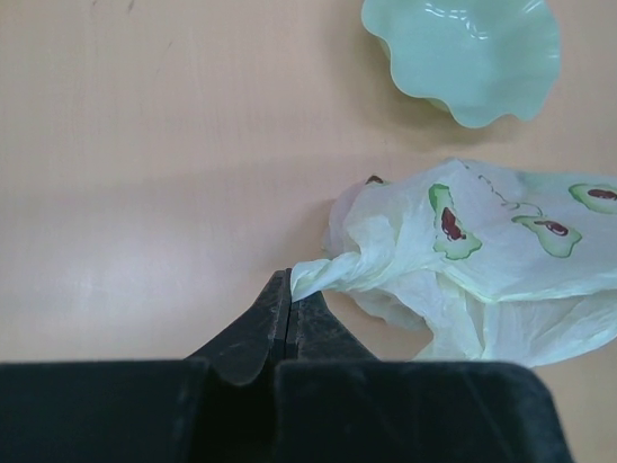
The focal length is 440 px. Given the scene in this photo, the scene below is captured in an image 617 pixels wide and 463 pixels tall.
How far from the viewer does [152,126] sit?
418 mm

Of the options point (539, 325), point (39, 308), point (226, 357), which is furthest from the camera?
point (39, 308)

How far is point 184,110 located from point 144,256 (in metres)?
0.146

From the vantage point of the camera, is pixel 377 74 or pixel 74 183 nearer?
pixel 74 183

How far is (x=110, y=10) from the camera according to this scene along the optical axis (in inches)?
17.00

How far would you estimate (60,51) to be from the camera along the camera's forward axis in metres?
0.412

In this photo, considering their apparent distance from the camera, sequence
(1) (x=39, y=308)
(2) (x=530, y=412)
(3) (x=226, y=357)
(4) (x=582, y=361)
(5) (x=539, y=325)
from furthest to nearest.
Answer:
(4) (x=582, y=361) → (1) (x=39, y=308) → (5) (x=539, y=325) → (3) (x=226, y=357) → (2) (x=530, y=412)

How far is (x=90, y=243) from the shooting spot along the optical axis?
1.259ft

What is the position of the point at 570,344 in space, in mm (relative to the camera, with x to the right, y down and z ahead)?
(126, 54, 209)

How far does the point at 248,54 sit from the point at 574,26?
44.6 centimetres

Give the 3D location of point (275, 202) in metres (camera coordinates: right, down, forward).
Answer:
(-0.032, -0.029, 0.431)

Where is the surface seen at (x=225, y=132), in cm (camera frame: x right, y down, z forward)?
(-8.1, -9.7, 43.3)

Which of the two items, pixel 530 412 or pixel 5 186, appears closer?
pixel 530 412

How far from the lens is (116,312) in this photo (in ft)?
1.239

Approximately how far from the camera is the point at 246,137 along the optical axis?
1.435 ft

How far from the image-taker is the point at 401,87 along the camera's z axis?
0.424 m

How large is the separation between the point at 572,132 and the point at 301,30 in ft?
1.164

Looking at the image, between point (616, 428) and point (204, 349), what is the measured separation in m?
0.556

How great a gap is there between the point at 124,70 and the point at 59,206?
145 mm

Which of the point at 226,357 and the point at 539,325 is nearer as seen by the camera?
the point at 226,357

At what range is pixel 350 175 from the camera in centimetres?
45.5

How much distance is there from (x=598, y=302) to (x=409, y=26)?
0.394 m

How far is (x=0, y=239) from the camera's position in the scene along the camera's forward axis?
0.368 m
